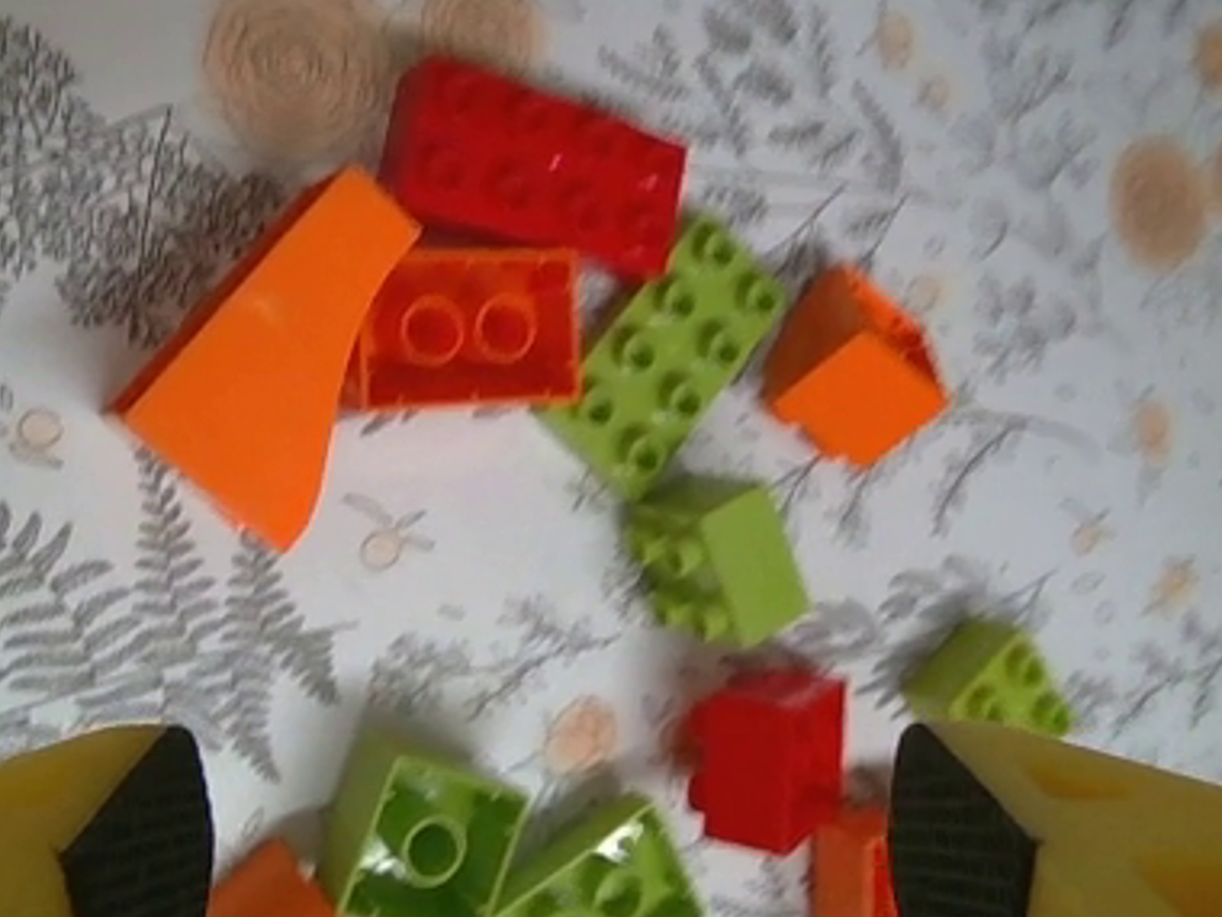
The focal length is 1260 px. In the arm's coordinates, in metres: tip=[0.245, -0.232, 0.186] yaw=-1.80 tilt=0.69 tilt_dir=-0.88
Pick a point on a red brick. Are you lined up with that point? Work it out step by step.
Red brick: at (773, 757)
Going straight down, the gripper lands at: (155, 567)
Offset right in the image: about 0.126 m
Offset up in the image: about -0.047 m
Image right, in the arm's axes = (cos(yaw), sin(yaw)) = (cos(-1.80), sin(-1.80)) = (-0.227, -0.974)
Image up, in the arm's axes = (-sin(yaw), cos(yaw)) = (0.974, -0.227)
Move = offset right * image right + offset up * image up = 0.126 * (-0.227, -0.974) + (-0.047) * (0.974, -0.227) = (-0.074, -0.112) m
New position = tip + move = (0.245, -0.232) + (-0.074, -0.112) = (0.171, -0.344) m
Length of the move = sqrt((-0.074)^2 + (-0.112)^2) = 0.134 m
Lined up (within 0.02 m)? 0.134 >= 0.02, so no
